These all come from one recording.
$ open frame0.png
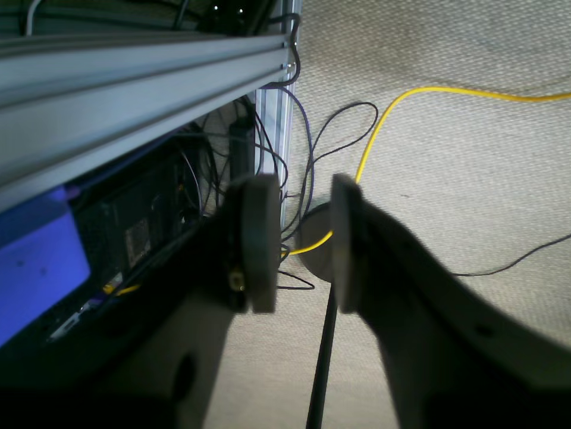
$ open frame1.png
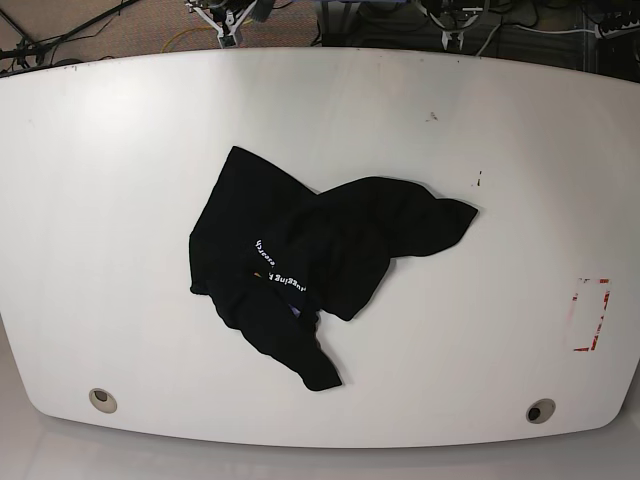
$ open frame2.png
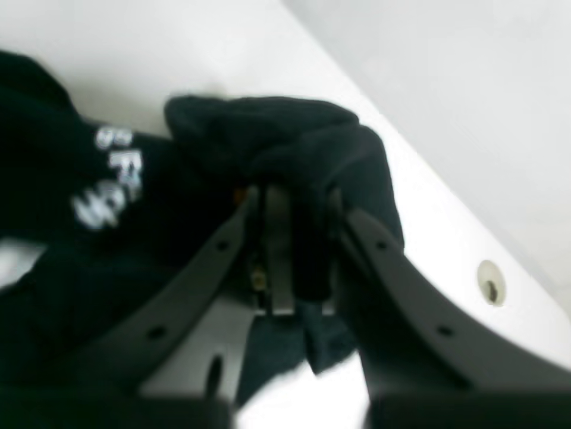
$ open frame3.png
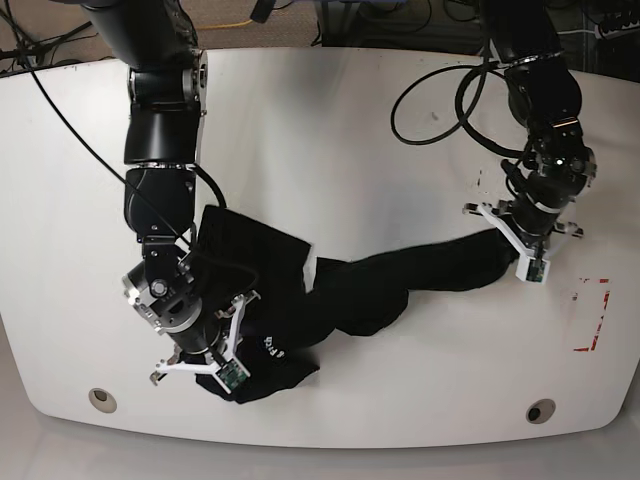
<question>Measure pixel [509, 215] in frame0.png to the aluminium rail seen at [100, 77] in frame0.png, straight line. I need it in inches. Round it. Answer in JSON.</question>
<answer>{"answer_in": 28}</answer>
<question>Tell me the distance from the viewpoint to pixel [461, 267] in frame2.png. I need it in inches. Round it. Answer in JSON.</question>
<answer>{"answer_in": 18}</answer>
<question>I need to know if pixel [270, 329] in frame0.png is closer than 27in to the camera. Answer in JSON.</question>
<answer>{"answer": false}</answer>
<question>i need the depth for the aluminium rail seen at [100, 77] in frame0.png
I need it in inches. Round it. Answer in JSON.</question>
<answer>{"answer_in": 7}</answer>
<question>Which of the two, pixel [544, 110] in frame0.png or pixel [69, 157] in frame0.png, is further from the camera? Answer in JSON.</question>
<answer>{"answer": "pixel [544, 110] in frame0.png"}</answer>
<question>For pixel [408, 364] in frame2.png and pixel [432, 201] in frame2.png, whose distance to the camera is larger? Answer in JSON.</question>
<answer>{"answer": "pixel [432, 201] in frame2.png"}</answer>
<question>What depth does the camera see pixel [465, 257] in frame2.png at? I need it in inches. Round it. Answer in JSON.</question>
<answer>{"answer_in": 19}</answer>
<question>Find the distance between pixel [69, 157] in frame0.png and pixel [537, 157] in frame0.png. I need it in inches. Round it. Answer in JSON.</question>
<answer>{"answer_in": 27}</answer>
